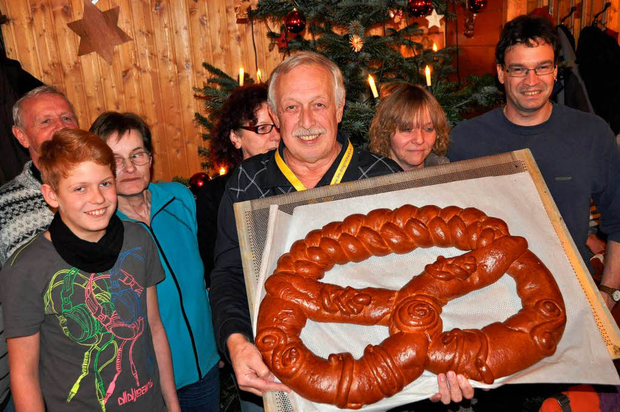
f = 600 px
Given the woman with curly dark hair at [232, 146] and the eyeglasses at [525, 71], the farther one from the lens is the woman with curly dark hair.
